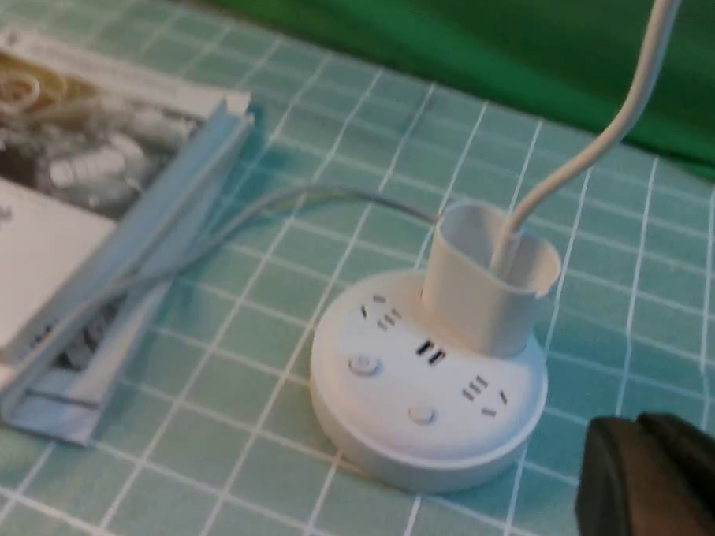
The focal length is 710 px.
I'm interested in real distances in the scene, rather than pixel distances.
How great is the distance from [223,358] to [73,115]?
206 millimetres

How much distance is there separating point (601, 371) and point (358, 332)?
158mm

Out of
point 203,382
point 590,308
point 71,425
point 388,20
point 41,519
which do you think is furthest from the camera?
point 388,20

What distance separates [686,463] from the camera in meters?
0.10

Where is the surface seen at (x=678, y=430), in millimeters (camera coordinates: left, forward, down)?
(-50, 110, 25)

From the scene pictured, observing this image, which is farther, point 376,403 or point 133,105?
point 133,105

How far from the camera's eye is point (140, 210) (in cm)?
44.4

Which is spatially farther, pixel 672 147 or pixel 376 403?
pixel 672 147

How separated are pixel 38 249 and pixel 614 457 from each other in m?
0.38

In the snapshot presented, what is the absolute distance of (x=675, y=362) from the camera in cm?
45.4

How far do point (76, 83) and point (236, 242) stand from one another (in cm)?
16.9

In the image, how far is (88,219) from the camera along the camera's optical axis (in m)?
0.43

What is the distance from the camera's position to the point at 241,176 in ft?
1.72

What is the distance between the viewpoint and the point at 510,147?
1.891 feet

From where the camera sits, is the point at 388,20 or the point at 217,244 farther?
the point at 388,20

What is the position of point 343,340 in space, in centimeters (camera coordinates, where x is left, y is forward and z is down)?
(0.8, 40.1, 4.1)

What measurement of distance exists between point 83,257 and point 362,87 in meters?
0.29

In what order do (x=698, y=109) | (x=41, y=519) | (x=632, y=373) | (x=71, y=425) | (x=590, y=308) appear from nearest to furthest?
(x=41, y=519)
(x=71, y=425)
(x=632, y=373)
(x=590, y=308)
(x=698, y=109)

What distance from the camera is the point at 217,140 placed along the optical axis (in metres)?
0.50

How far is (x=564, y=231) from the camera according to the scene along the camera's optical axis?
1.709ft

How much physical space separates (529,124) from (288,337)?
0.29 meters

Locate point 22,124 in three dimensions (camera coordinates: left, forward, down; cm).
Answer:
(22.3, 48.0, -9.5)

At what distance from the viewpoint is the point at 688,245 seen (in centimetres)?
52.4
